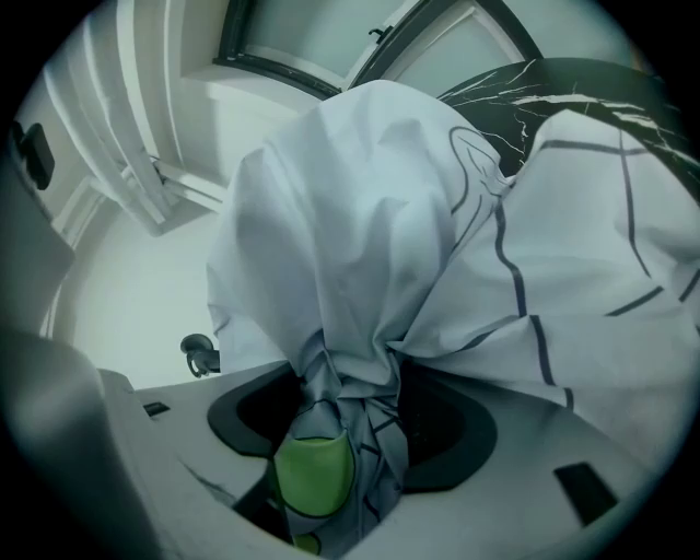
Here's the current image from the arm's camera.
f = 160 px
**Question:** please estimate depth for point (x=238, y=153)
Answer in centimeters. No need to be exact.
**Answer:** 74 centimeters

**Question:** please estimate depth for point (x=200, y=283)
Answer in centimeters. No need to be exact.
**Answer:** 103 centimeters

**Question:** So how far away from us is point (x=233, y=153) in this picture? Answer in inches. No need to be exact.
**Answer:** 29 inches

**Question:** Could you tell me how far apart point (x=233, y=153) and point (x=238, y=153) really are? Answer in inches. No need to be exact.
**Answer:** 2 inches

